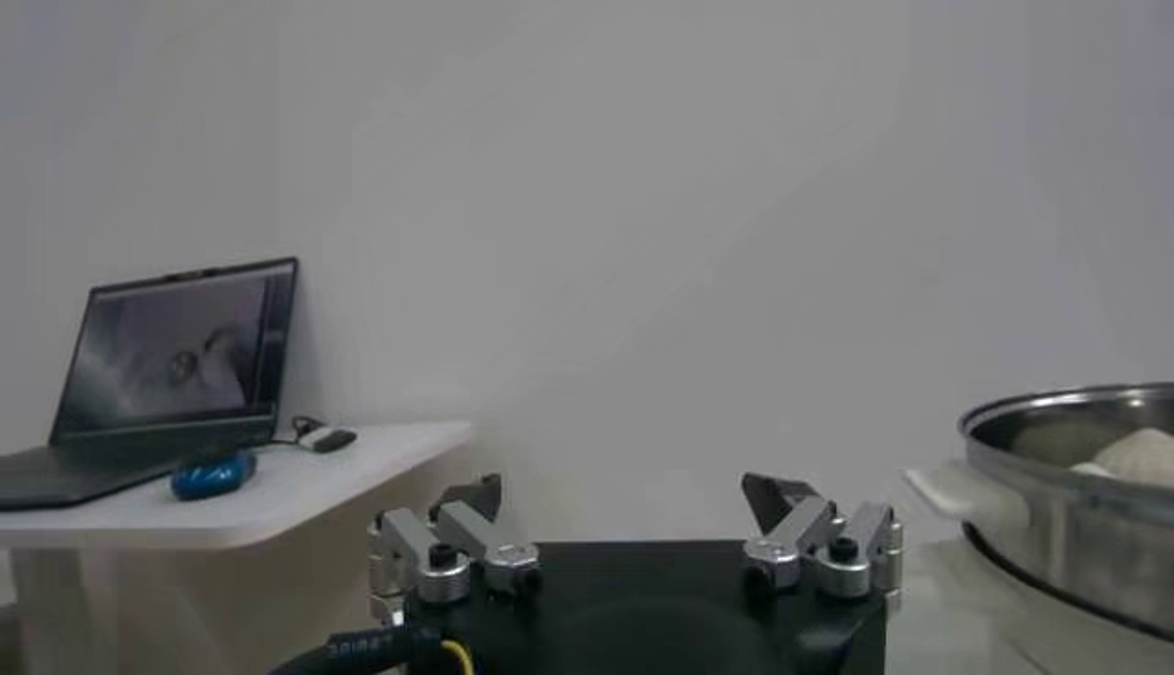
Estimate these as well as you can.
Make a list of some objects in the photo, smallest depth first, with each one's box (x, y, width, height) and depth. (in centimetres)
- silver metal pot: [906, 383, 268, 257]; 28.1 cm
- blue computer mouse: [171, 449, 86, 52]; 48.3 cm
- black laptop: [0, 259, 297, 251]; 79.7 cm

